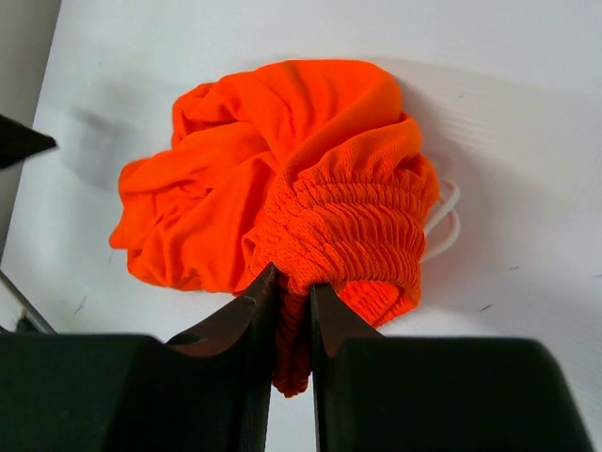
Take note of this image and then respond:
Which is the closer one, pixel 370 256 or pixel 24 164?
pixel 370 256

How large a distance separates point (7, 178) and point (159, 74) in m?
0.423

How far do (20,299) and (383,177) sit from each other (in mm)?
719

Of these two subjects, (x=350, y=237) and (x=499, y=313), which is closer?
(x=350, y=237)

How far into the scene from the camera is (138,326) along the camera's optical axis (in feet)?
1.573

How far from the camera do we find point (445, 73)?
30.0cm

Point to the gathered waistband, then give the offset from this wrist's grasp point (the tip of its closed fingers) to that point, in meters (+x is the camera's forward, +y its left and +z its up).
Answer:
[353,231], offset (-0.008, -0.023, 0.016)

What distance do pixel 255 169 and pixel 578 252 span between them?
0.265 metres

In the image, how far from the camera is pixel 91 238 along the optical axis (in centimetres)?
53.9

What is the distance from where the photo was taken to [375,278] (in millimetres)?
141

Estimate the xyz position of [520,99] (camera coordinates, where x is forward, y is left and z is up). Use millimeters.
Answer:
(272, -157, 92)

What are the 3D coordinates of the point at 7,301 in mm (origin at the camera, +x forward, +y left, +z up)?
(647, 535, -139)

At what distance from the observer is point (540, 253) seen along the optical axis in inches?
10.34

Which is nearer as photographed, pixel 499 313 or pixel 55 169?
pixel 499 313

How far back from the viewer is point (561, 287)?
10.07 inches

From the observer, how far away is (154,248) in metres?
0.409

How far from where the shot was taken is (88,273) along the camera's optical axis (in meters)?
0.540

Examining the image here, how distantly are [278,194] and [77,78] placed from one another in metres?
0.582
